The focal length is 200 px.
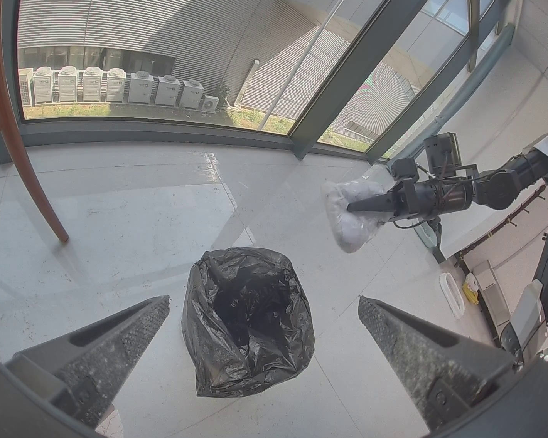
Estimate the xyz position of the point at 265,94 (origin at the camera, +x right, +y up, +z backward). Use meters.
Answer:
(-0.037, 0.631, -0.909)

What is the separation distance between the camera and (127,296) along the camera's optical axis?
1.336ft

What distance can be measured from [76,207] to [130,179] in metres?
0.20

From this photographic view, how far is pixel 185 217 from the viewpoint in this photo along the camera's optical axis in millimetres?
620

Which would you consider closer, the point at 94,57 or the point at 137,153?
the point at 94,57

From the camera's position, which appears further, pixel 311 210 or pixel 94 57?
pixel 311 210

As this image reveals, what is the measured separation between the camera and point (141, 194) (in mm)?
568

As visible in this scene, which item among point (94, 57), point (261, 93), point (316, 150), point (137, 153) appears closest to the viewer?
point (94, 57)

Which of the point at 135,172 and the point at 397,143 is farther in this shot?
the point at 397,143

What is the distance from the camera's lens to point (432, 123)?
6.878 feet

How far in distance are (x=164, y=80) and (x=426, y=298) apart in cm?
202.2

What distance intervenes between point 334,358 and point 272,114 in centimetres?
118.9

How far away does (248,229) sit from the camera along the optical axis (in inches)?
29.22

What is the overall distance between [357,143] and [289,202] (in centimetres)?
141.9

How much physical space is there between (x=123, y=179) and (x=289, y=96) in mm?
921

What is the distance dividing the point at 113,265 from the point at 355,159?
2199 millimetres

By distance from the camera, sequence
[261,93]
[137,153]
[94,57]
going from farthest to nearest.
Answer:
[261,93] → [137,153] → [94,57]

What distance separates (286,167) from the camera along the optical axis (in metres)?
1.14

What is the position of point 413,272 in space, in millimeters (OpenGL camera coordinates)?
(1041, -414, -1319)

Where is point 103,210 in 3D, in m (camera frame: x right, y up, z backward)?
(-0.501, 0.017, -0.469)

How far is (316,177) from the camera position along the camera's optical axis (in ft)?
4.19

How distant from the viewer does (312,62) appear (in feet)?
2.81

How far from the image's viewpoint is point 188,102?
72.9 cm
